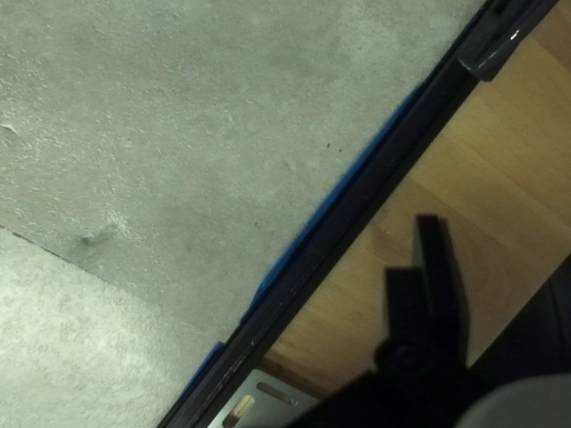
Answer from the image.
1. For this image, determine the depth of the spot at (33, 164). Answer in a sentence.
The spot at (33, 164) lies at roughly 35.8 centimetres from the camera.
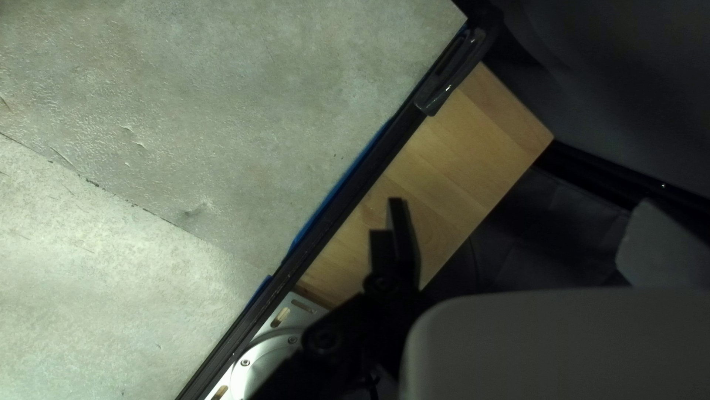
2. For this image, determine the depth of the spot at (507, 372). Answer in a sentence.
The spot at (507, 372) lies at roughly 6.6 centimetres from the camera.
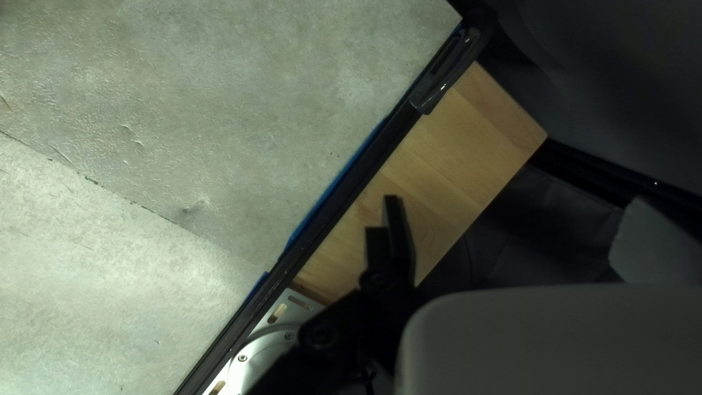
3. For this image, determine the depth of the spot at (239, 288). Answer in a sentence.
The spot at (239, 288) lies at roughly 40.1 centimetres from the camera.
